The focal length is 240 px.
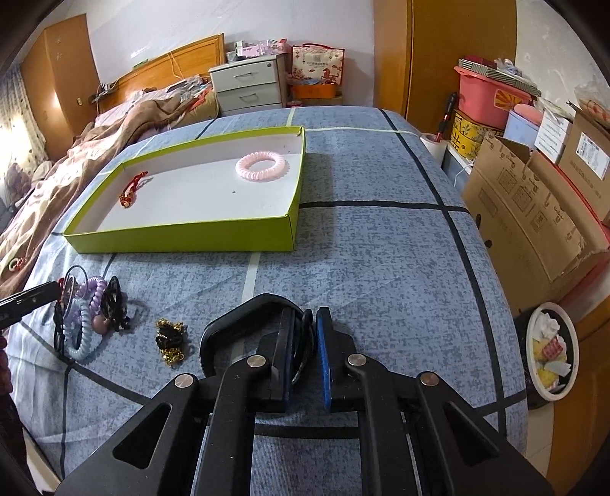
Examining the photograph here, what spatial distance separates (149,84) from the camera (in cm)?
120.4

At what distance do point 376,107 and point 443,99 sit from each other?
768mm

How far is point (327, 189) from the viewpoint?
201 millimetres

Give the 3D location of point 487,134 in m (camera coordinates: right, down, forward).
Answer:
(0.486, -0.323, 0.413)

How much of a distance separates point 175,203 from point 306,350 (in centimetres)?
19.7

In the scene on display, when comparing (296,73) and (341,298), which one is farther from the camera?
(296,73)

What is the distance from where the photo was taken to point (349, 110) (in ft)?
1.110

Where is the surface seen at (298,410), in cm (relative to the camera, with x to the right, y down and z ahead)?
(-0.2, 7.6, 9.9)

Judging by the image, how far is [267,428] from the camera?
9.3 centimetres

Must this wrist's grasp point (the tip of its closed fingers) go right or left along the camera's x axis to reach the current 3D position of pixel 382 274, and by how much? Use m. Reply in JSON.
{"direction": "right", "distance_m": 0.049}

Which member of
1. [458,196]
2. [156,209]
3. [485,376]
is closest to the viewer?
[485,376]

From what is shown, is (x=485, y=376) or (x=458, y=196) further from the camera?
(x=458, y=196)

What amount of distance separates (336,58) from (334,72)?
0.105 m

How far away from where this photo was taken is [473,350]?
104 millimetres

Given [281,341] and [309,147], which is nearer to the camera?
[281,341]

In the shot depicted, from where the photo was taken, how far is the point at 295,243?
0.544 feet

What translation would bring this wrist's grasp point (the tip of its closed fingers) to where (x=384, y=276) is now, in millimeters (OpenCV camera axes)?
(51, -24, 13)

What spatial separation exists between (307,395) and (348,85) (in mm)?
1846

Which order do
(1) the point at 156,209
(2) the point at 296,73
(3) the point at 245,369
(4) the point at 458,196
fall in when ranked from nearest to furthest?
1. (3) the point at 245,369
2. (4) the point at 458,196
3. (1) the point at 156,209
4. (2) the point at 296,73

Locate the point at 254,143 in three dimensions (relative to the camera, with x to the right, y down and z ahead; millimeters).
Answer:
(-56, -128, 242)

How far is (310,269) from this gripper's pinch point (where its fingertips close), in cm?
3.6

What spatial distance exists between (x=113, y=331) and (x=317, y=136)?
0.305 meters

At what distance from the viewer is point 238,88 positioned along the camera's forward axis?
1.047 meters

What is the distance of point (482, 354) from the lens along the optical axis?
3.96 inches

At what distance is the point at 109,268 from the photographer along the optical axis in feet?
0.546

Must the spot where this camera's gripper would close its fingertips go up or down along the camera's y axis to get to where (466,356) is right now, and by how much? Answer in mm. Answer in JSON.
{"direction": "down", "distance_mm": 21}

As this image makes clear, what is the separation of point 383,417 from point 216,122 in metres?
0.461
